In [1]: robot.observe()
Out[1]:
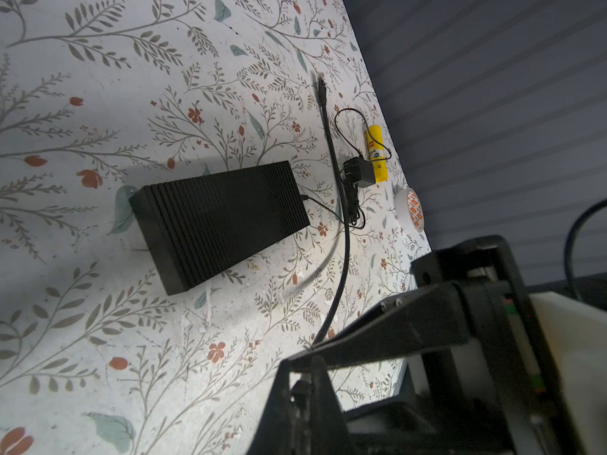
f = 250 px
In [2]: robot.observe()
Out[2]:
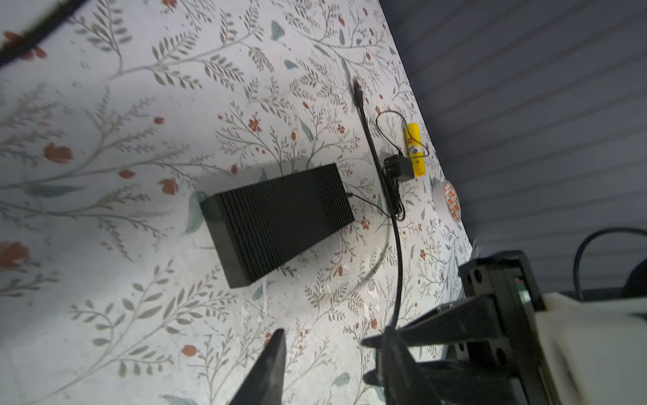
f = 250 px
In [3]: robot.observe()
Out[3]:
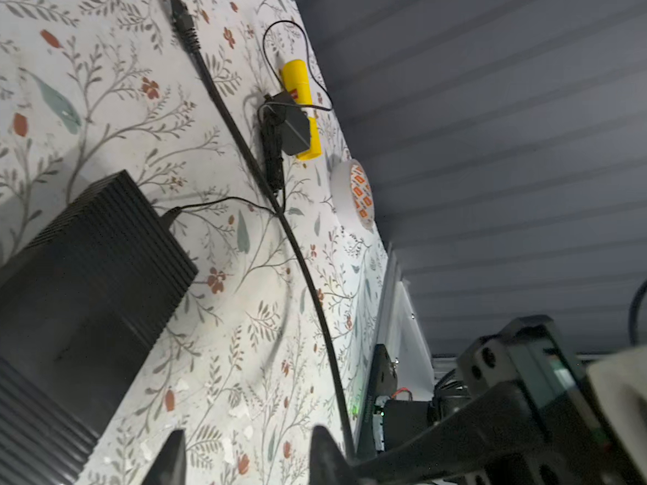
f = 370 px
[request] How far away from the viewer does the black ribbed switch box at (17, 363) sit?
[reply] 10.9 cm
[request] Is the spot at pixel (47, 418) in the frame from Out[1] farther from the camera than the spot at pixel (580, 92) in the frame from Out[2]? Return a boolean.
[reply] false
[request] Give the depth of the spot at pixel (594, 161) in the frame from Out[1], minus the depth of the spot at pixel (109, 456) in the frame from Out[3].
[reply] 30.5 cm
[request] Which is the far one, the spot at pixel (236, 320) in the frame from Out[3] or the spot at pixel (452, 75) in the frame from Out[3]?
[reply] the spot at pixel (452, 75) in the frame from Out[3]
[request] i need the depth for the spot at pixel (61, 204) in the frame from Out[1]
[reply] 14.3 cm
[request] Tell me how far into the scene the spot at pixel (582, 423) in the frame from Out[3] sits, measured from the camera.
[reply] 15.0 cm
